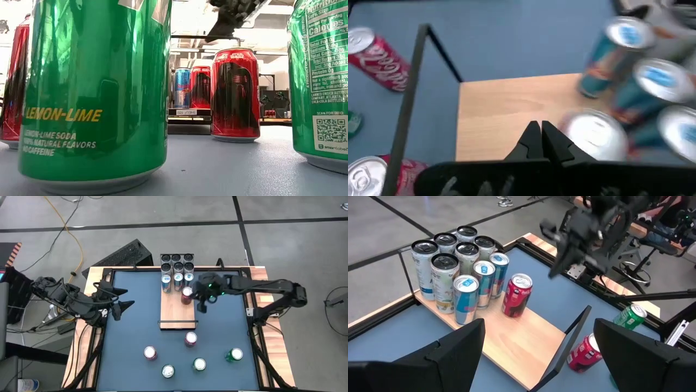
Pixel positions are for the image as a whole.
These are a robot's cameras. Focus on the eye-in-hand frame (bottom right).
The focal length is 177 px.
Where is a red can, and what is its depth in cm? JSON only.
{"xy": [517, 295], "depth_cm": 44.8}
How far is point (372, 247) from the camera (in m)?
1.730
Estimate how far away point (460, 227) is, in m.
0.493
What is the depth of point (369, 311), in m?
1.263
